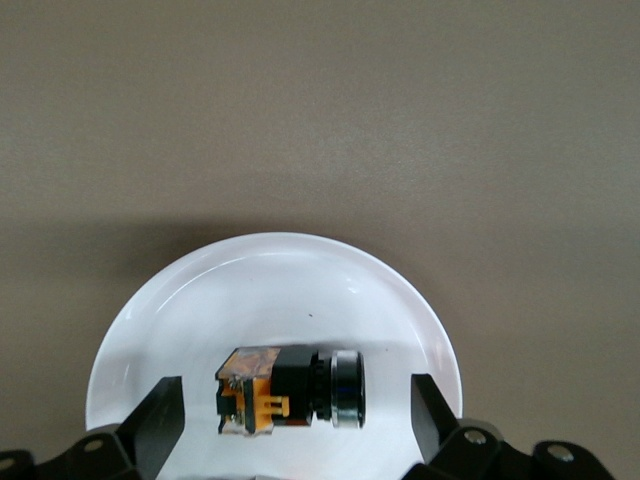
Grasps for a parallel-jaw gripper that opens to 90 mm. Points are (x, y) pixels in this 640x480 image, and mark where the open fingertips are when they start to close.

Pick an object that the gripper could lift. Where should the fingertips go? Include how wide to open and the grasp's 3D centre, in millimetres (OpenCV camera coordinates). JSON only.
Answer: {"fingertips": [[207, 382], [370, 342]], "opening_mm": 85, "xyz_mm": [-16, 62, 198]}

